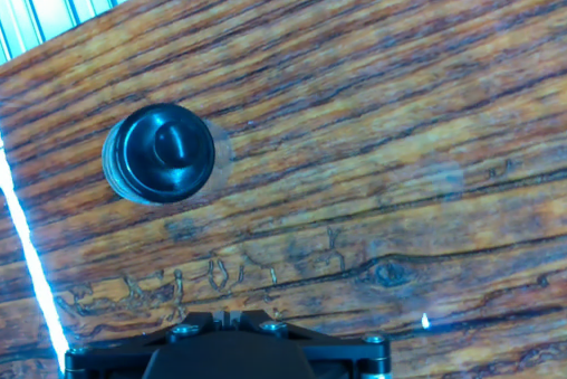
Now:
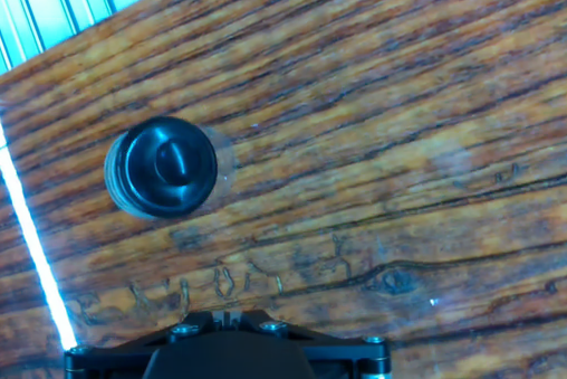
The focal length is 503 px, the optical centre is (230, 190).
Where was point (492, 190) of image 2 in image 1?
[486, 185]
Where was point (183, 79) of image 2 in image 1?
[182, 73]
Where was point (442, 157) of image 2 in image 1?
[436, 152]
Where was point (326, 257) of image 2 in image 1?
[320, 250]
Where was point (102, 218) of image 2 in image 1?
[97, 209]
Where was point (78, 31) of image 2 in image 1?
[78, 23]
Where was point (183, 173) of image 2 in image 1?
[182, 156]
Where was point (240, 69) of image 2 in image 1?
[239, 64]
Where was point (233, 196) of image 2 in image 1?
[229, 188]
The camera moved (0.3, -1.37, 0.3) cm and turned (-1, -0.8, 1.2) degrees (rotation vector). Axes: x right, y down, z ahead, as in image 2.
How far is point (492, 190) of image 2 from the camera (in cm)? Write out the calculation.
Match in image 1: (486, 185)
Lens distortion: small
Corrected for the turn = (486, 185) rotated by (1, 0.8, -1.2) degrees = (495, 171)
Parallax in y = 171 - 190 = -19 px
Pixels from centre = 171 - 190 = -19 px
Depth = (focal length * move down - pixels from centre * move ahead) / parallax = (503 * (-1.37) - (-19) * 0.3) / (-19) = (-689.11 - (-5.7)) / (-19) = -683.41 / (-19) = 36.0 cm
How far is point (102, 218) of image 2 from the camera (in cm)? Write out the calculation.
Match in image 1: (97, 209)
Lens distortion: small
Corrected for the turn = (97, 209) rotated by (1, 0.8, -1.2) degrees = (105, 203)
Parallax in y = 203 - 218 = -15 px
Pixels from centre = 203 - 190 = 13 px
Depth = (focal length * move down - pixels from centre * move ahead) / parallax = (503 * (-1.37) - 13 * 0.3) / (-15) = (-689.11 - 3.9) / (-15) = -693.01 / (-15) = 46.2 cm
